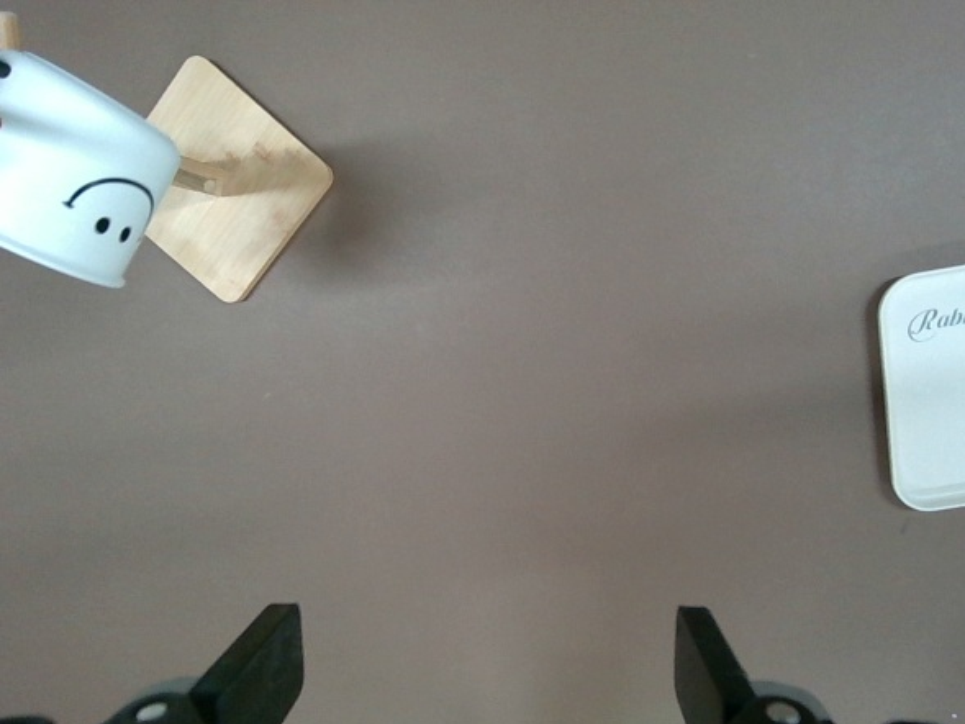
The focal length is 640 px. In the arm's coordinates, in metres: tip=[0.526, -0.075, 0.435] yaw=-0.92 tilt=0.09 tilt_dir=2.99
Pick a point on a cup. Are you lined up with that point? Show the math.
Cup: pixel (89, 171)
Spot straight below the gripper: (549, 395)
Gap right in the image: about -0.217 m
Gap up in the image: about 0.156 m
Image right, in the arm's axes = (cos(yaw), sin(yaw)) = (cos(-0.92), sin(-0.92)) = (0.606, -0.796)
Image up, in the arm's axes = (-sin(yaw), cos(yaw)) = (0.796, 0.606)
Move = gap right * image right + gap up * image up = -0.217 * (0.606, -0.796) + 0.156 * (0.796, 0.606) = (-0.007, 0.267) m
Target = tip + move = (0.526, -0.075) + (-0.007, 0.267) = (0.519, 0.192) m
Distance to move = sqrt((-0.007)^2 + 0.267^2) = 0.267 m
Lined up (within 0.02 m)? 0.267 >= 0.02, so no
